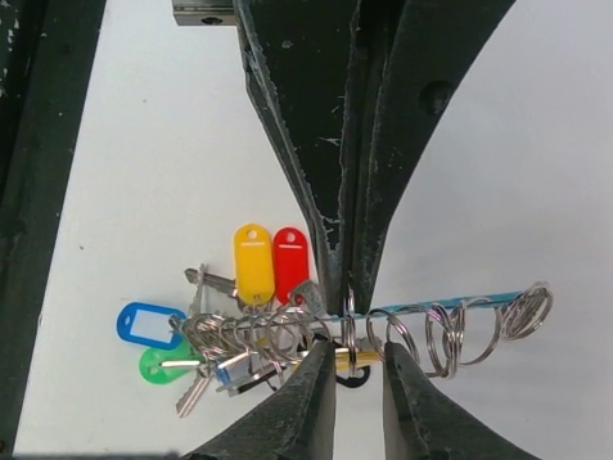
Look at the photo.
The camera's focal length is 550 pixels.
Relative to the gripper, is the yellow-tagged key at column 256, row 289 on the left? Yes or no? Yes.
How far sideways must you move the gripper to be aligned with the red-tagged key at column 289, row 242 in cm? 4.4 cm to the left.
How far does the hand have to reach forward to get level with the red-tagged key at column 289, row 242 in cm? 15.8 cm.
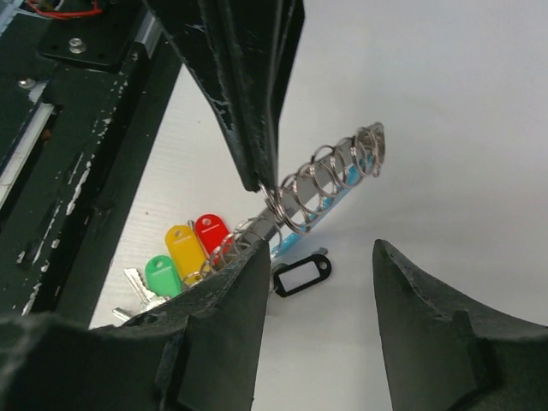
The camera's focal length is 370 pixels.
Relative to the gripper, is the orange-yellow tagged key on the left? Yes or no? Yes.
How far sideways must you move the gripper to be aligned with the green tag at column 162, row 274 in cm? 11.8 cm to the left.
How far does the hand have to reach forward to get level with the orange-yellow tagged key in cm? 7.4 cm.
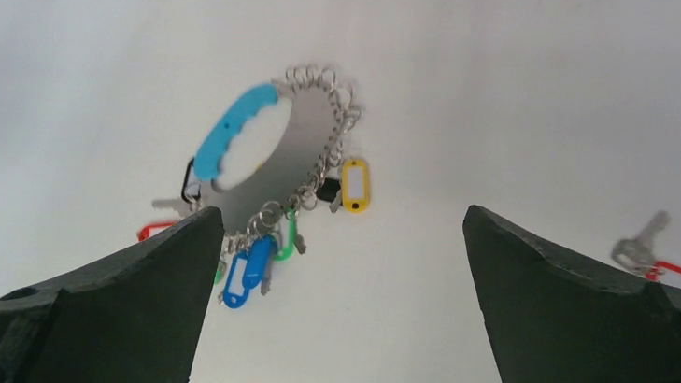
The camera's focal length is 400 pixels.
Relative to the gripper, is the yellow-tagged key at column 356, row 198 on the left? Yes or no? No.
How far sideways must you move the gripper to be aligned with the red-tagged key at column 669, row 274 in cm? 22.8 cm to the right.
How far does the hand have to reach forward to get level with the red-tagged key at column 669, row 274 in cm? 3.5 cm.
